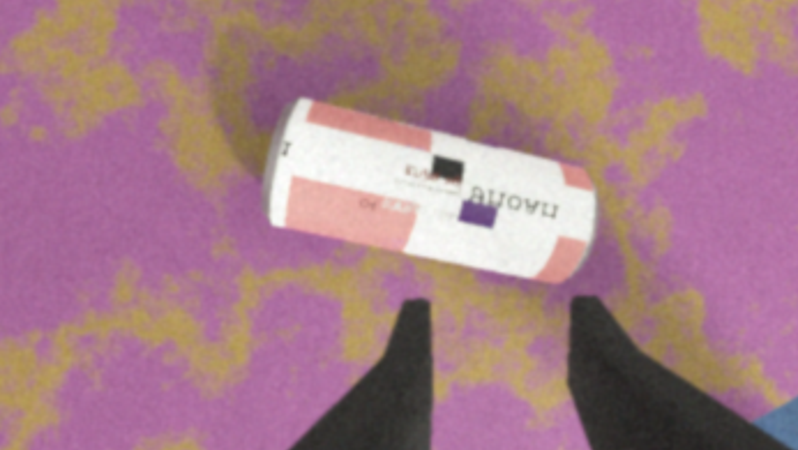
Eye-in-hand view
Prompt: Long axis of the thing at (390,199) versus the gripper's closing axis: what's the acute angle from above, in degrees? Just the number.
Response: 15

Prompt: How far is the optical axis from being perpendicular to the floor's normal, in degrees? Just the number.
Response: 81

